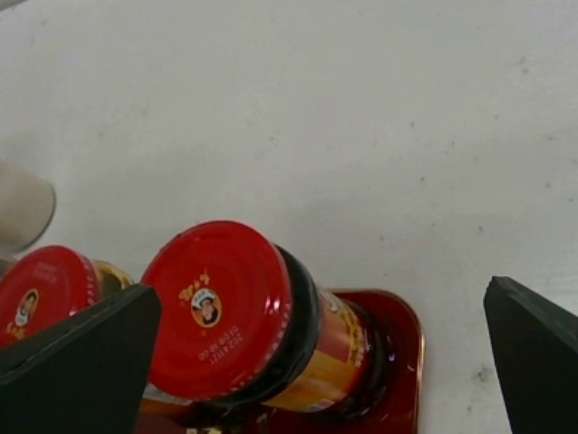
- What's the depth to point (152, 249)?
[a] 633 millimeters [b] 421 millimeters [c] 280 millimeters [d] 951 millimeters
- b
- How far from the camera would you say point (259, 430) is?
[a] 327 millimeters [b] 106 millimeters [c] 61 millimeters [d] 186 millimeters
- a
- Depth reading at point (342, 22)?
[a] 807 millimeters [b] 1532 millimeters [c] 2909 millimeters [d] 425 millimeters
- d
- Identify whichever of point (123, 325) and point (529, 203) lies farther from the camera.
[a] point (529, 203) [b] point (123, 325)
- a
- Say the depth of point (374, 342).
[a] 42 millimeters [b] 282 millimeters [c] 150 millimeters [d] 80 millimeters
- b
- Camera-to-point (400, 314) range?
[a] 300 millimeters [b] 199 millimeters
- a
- what's the real distance point (342, 22) to point (374, 342)
[a] 534 millimeters [b] 251 millimeters
- b
